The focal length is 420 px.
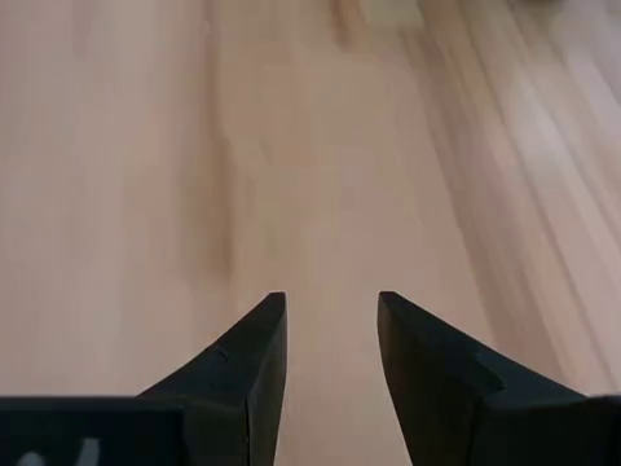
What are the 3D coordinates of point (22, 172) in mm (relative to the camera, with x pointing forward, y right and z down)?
(176, -124, -26)

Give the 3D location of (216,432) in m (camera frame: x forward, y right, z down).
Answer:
(0.043, -0.010, 0.021)

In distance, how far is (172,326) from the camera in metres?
0.160

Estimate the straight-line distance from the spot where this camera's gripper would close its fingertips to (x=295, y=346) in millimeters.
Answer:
63

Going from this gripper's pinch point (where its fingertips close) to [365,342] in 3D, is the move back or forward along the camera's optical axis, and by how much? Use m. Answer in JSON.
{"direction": "forward", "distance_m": 0.062}

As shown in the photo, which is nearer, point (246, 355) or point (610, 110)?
point (246, 355)

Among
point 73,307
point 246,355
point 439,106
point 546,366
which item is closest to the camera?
point 246,355

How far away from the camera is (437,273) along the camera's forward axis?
0.193m

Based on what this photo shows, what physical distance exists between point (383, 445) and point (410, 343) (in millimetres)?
93

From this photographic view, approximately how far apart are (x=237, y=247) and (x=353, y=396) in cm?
7.7

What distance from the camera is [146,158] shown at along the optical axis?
0.625 ft

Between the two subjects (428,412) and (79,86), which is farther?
(79,86)

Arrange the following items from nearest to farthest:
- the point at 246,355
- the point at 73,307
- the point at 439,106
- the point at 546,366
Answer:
the point at 246,355 → the point at 73,307 → the point at 546,366 → the point at 439,106

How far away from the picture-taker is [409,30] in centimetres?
26.7

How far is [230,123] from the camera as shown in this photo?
8.19 inches

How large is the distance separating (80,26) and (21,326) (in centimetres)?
16.2

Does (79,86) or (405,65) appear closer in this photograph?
(79,86)

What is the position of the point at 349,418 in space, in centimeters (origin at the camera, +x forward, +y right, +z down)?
(15.7, 1.5, 7.0)

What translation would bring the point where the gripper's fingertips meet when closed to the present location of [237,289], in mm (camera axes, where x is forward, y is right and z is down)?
(62, -37, 4)

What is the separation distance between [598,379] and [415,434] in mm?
149

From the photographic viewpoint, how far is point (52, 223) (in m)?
0.169

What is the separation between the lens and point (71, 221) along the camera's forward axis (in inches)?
6.70

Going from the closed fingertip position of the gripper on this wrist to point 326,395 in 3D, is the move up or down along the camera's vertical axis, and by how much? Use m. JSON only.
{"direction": "down", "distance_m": 0.043}

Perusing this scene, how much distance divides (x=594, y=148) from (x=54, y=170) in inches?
11.37

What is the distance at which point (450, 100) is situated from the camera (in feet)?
0.802

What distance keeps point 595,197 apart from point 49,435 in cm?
26.9

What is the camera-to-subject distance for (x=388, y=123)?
0.228m
